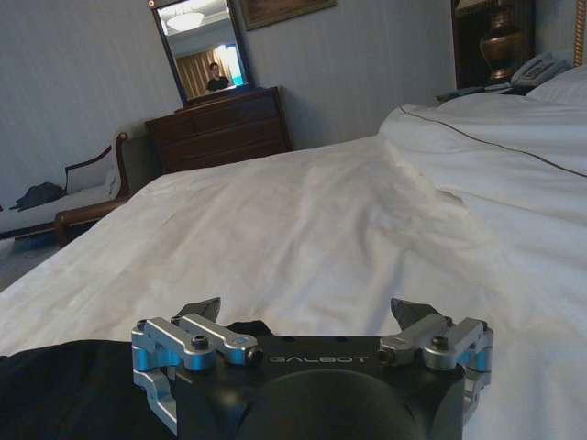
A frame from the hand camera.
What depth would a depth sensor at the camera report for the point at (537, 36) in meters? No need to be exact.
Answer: about 2.0 metres
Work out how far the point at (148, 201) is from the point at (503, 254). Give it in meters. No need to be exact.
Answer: about 1.1 metres
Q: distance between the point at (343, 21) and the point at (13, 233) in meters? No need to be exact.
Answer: about 3.5 metres
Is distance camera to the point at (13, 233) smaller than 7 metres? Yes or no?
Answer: yes
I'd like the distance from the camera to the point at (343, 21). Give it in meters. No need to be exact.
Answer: about 3.1 metres
